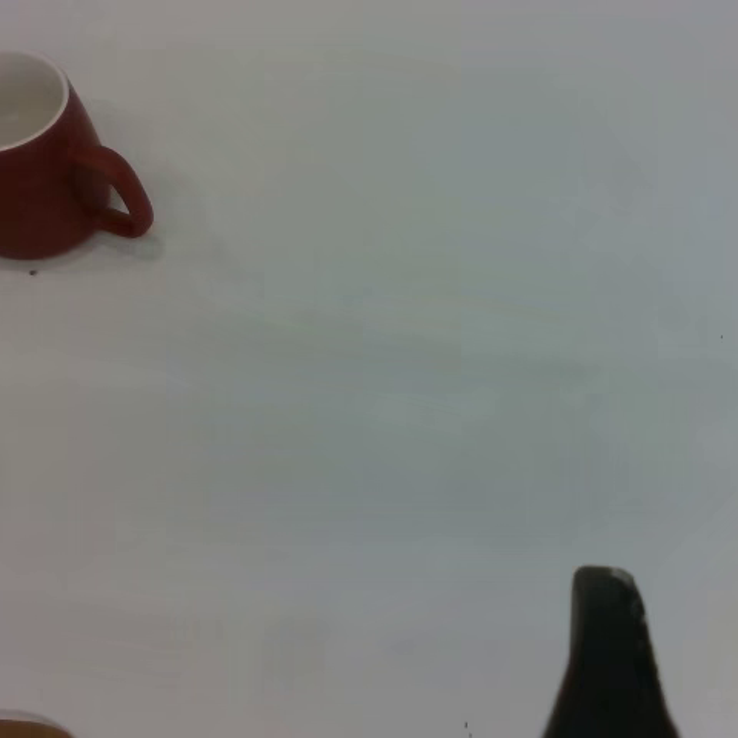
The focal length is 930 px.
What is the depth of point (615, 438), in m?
0.529
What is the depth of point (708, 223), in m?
0.611
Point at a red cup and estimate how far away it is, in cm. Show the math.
Location: (42, 176)
Opposite edges: (60, 69), (60, 252)
Size in pixels = 252 - 69 = 183 px
True size ≈ 10.4 cm
Depth = focal length * true size / size in pixels = 930 * 10.4 / 183 = 52.9 cm
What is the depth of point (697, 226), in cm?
60.9
